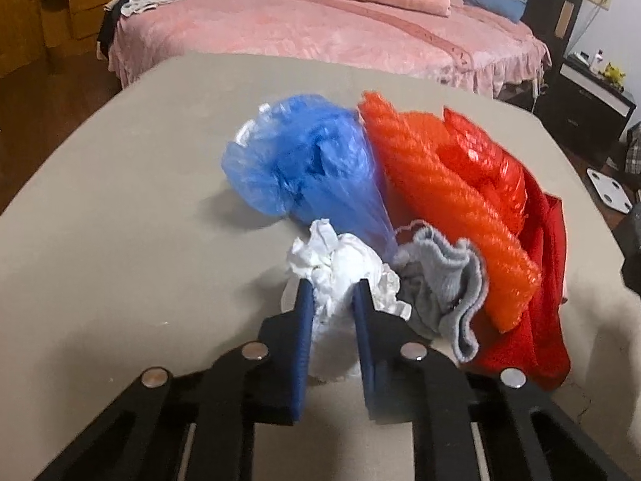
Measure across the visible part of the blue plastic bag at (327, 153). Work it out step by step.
Physical span ≈ 7.2 cm
Opposite edges: (301, 222), (344, 109)
Span in the image = √((344 − 301)² + (222 − 109)²) = 121 px
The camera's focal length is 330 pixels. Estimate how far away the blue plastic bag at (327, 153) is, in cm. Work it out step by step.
Depth = focal length × physical span / span in the image = 330 × 7.2 / 121 = 19.6 cm
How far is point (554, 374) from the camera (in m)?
0.133
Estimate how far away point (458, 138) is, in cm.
16.1
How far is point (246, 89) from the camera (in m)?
0.346
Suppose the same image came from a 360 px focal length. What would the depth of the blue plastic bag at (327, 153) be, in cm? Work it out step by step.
Depth = focal length × physical span / span in the image = 360 × 7.2 / 121 = 21.4 cm
